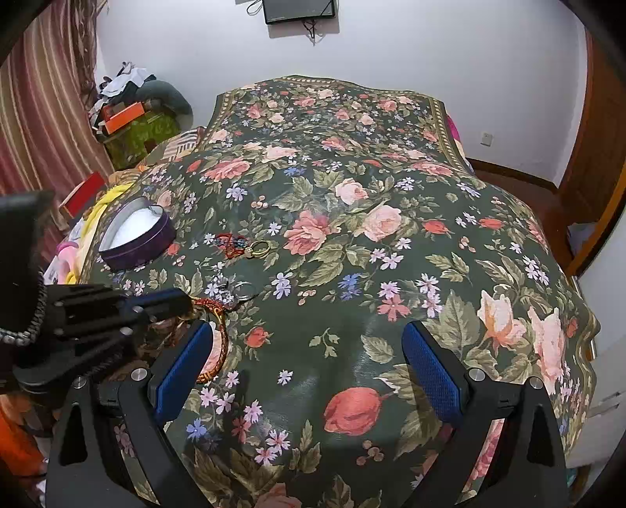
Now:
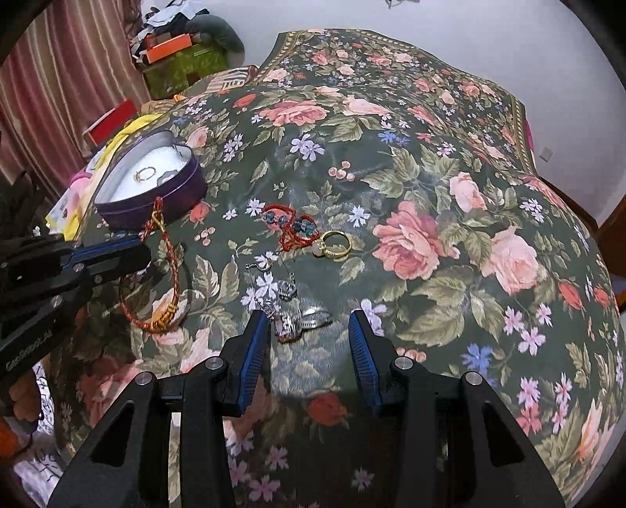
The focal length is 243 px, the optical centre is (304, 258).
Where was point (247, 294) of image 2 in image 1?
[208, 287]
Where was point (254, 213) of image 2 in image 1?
[209, 242]
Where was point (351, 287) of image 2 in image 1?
[271, 269]
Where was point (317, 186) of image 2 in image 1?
[246, 216]
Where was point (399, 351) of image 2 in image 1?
[299, 293]
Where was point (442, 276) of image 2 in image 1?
[327, 245]
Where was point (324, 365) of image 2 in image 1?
[256, 315]
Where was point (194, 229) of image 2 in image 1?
[171, 259]
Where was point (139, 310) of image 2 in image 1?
hidden
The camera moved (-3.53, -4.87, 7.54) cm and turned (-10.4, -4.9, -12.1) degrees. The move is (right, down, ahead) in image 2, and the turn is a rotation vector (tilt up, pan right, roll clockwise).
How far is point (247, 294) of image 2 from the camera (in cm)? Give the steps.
Match in image 1: (208, 287)
Lens distortion: too large to triangulate
Estimated depth ≈ 13.5 cm
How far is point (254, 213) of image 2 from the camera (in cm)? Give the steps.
Match in image 1: (209, 242)
Lens distortion: too large to triangulate
Estimated depth ≈ 17.0 cm
